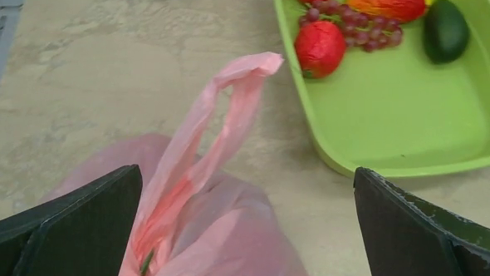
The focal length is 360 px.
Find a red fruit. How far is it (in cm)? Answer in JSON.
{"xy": [319, 45], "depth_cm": 42.7}
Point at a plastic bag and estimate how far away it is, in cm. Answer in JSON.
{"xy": [211, 251], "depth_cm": 24.4}
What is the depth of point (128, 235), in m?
0.134
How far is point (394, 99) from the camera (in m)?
0.468
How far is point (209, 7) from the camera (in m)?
0.522
